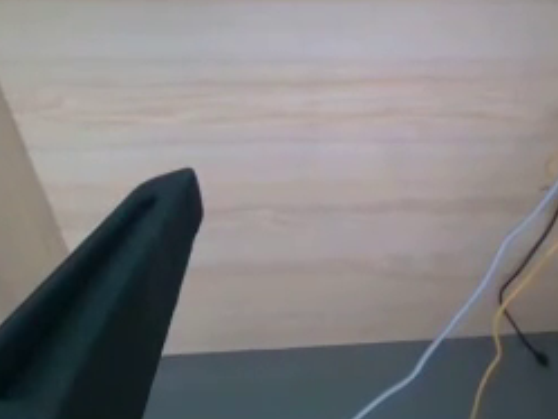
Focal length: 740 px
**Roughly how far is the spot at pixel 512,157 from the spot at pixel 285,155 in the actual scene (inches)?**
Around 11.2in, point to point.

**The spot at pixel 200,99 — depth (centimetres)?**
The depth is 86.7cm.

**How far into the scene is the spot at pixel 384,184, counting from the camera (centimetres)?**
The camera is 95.2cm from the spot at pixel 384,184.

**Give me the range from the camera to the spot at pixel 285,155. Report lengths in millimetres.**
That's 921mm.

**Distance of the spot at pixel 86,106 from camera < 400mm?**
No.

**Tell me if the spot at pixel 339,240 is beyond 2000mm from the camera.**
No.

